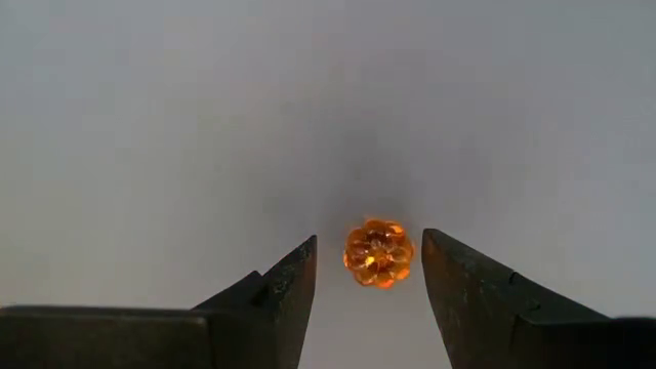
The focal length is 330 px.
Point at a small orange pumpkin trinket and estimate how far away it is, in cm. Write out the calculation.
Location: (378, 252)
Edges: (343, 254), (413, 254)
Size in the image = 413 - 343 = 70 px
Actual size ≈ 2.3 cm
Depth = focal length · actual size / size in the image = 330 · 2.3 / 70 = 10.8 cm
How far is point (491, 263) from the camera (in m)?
0.077
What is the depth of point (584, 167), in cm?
11.6
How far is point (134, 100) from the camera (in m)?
0.108
